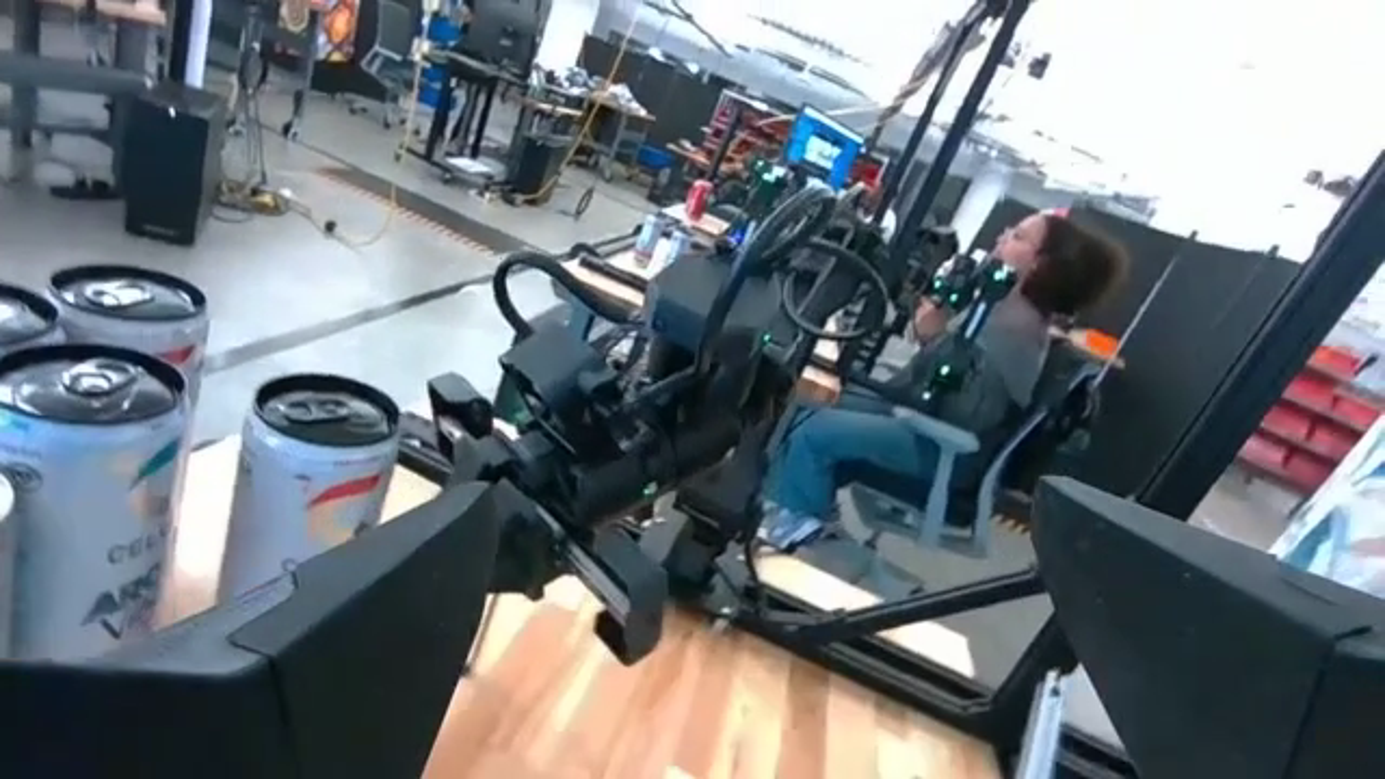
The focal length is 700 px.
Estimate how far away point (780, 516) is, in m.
2.41
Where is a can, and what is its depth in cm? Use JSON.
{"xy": [319, 440], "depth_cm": 26.5}
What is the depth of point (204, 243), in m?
3.04
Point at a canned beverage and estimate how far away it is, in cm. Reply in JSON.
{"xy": [126, 306], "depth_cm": 28.9}
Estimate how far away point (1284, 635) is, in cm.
6.4
